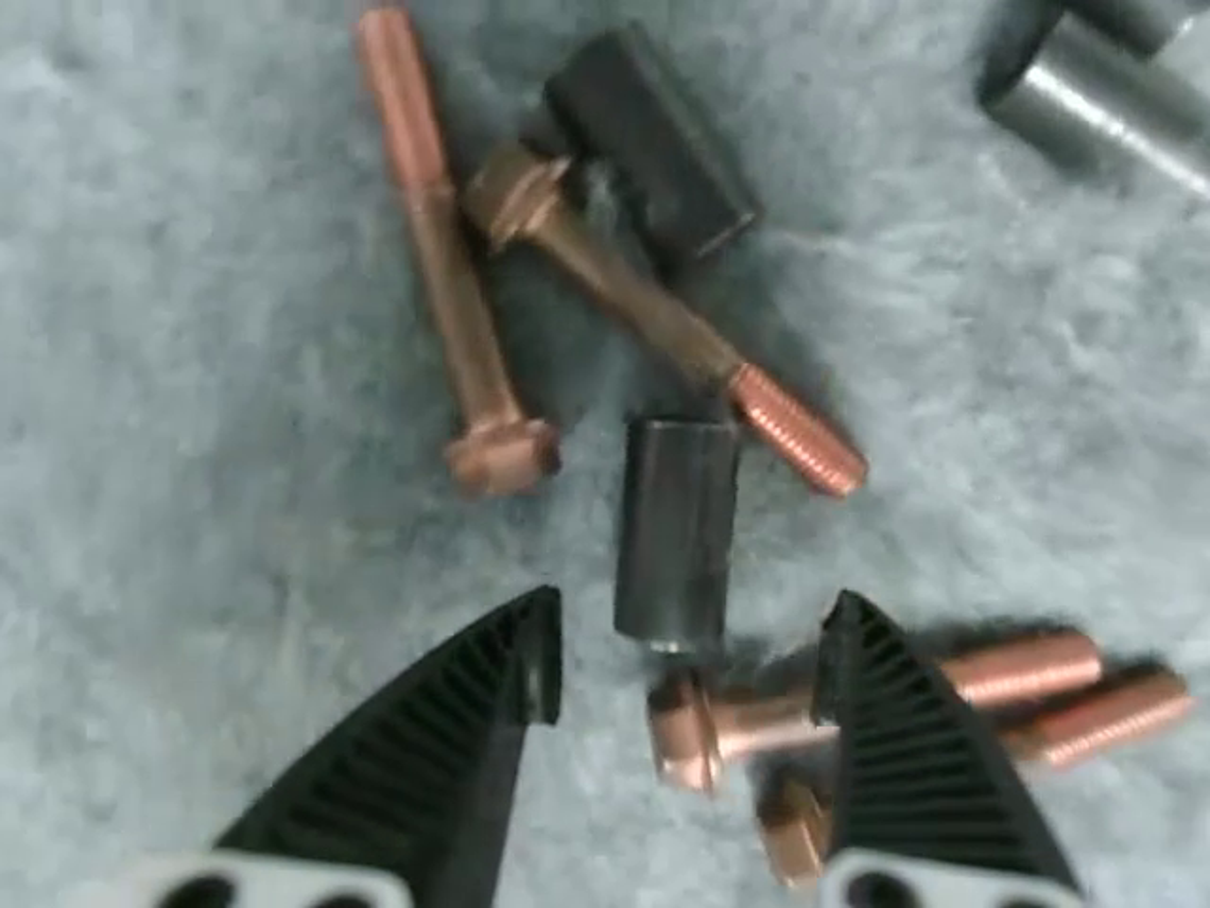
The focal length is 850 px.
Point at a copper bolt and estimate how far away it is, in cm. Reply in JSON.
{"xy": [772, 723], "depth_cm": 13.5}
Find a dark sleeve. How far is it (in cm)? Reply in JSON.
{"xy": [677, 530], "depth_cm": 12.6}
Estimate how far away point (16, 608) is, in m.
0.138
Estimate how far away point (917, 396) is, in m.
0.137
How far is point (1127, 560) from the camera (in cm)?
14.0
